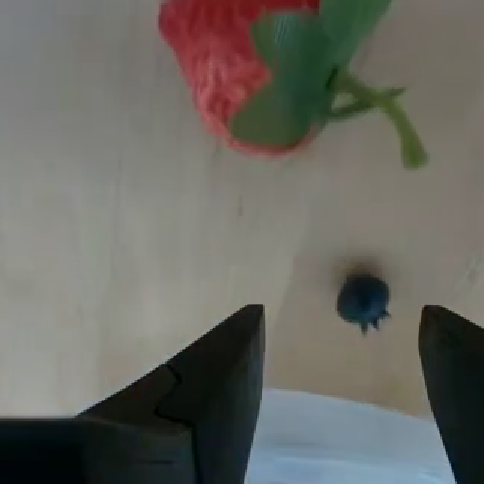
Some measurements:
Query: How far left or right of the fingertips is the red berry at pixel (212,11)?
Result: Should be 24 mm left.
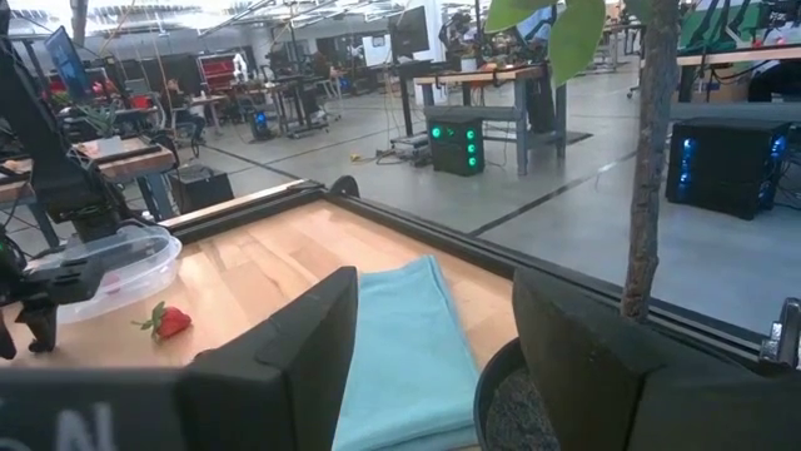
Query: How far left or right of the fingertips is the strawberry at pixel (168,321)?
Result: Should be 267 mm left.
